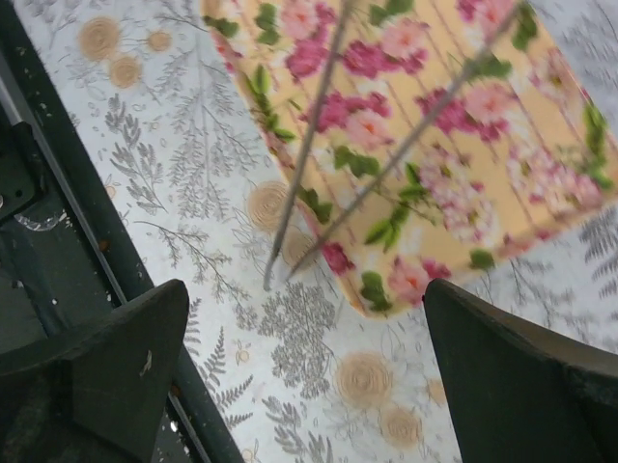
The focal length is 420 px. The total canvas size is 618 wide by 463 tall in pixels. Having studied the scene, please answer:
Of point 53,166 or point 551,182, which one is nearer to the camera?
point 551,182

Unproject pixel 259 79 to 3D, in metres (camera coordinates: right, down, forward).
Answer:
(-0.040, -0.121, 0.333)

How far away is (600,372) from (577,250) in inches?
10.63

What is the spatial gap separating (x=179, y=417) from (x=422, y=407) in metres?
0.184

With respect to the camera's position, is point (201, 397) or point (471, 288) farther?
point (201, 397)

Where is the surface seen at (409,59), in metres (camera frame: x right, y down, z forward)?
(0.076, -0.130, 0.316)

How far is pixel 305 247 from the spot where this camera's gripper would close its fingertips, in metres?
0.169

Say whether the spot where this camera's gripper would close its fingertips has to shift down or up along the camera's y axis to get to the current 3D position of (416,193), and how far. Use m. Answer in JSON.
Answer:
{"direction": "up", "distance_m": 0.048}

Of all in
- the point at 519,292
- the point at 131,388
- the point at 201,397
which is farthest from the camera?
the point at 201,397

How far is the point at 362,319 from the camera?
30.8 centimetres

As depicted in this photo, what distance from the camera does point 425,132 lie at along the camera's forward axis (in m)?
0.309

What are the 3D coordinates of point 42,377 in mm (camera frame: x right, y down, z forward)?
(-45, 24, 69)

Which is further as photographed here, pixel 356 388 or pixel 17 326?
pixel 17 326

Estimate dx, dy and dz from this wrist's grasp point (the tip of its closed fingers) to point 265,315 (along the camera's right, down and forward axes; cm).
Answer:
(-3.2, 4.4, 16.9)

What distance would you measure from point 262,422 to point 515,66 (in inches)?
12.80

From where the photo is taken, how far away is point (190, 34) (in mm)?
348

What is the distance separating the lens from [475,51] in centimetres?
31.1

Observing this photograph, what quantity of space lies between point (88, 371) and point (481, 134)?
0.297 metres

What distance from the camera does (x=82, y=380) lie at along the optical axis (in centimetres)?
8.1

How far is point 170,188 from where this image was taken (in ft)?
1.108

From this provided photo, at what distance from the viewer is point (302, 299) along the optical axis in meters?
0.315

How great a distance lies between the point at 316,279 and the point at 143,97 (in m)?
0.209

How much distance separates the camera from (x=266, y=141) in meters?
0.313

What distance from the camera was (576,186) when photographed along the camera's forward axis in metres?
0.294

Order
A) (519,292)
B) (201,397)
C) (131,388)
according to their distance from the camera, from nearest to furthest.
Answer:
1. (131,388)
2. (519,292)
3. (201,397)

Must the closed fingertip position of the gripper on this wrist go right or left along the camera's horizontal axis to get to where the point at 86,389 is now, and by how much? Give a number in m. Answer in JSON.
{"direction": "left", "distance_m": 0.043}

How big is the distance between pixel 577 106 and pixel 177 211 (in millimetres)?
307
